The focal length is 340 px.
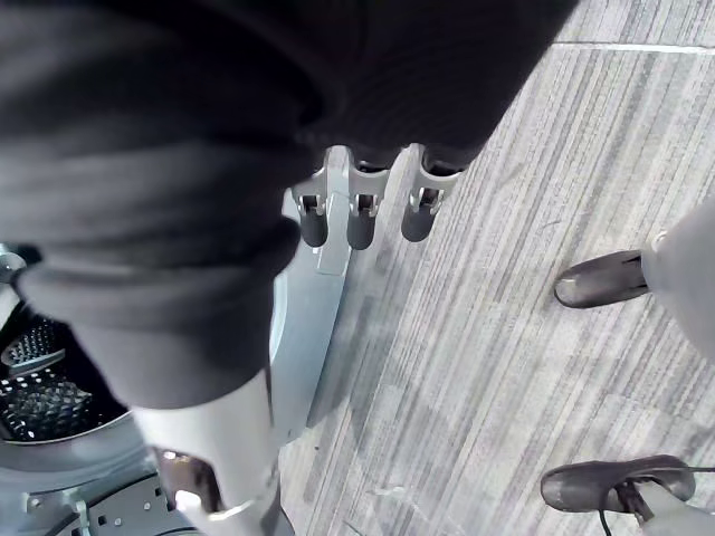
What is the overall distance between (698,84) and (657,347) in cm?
37.4

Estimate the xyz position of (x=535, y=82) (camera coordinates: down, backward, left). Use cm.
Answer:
(-32.9, -55.5, -30.8)

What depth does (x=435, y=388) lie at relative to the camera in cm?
65.4

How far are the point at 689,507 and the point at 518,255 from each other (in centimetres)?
43.5

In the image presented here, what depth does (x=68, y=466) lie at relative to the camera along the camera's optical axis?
393 millimetres

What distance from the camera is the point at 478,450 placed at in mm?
616

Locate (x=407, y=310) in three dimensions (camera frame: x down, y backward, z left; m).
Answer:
(0.058, -0.680, -0.119)

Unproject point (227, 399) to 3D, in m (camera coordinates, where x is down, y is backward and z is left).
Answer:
(0.023, -0.067, 0.024)

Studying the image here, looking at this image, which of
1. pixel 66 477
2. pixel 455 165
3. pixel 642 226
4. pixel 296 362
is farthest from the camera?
pixel 296 362

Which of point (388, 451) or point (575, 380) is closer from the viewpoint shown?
point (575, 380)

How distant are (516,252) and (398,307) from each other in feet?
0.785

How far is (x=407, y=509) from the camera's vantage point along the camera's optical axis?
69.0cm

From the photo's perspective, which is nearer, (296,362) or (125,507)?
(125,507)

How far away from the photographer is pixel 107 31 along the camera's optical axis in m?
0.034

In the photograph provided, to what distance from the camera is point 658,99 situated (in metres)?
0.477

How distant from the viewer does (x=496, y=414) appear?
0.600 metres

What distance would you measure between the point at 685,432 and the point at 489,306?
1.029 feet

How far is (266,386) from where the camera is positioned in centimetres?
7.6

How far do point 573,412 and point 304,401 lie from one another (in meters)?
0.491

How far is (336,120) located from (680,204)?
2.070 ft

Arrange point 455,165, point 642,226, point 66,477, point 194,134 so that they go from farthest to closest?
point 642,226
point 66,477
point 455,165
point 194,134

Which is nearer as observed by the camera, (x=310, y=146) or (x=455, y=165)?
(x=310, y=146)

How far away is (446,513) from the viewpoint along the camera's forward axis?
0.648m
